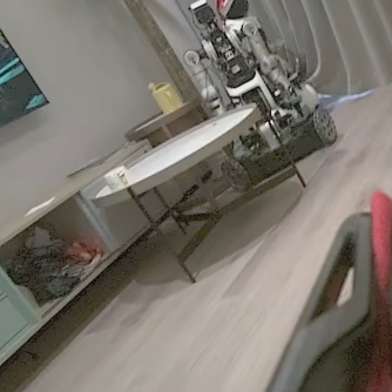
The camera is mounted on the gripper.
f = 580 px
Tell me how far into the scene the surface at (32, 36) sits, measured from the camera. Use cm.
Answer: 313.3 cm
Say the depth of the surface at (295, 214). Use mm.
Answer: 2436 mm
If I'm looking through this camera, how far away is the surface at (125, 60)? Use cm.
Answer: 348.9 cm
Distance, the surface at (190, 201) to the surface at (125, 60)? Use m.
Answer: 0.912 m
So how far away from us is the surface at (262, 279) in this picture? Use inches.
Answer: 81.3 in
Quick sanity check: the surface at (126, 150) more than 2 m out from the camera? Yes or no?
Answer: yes
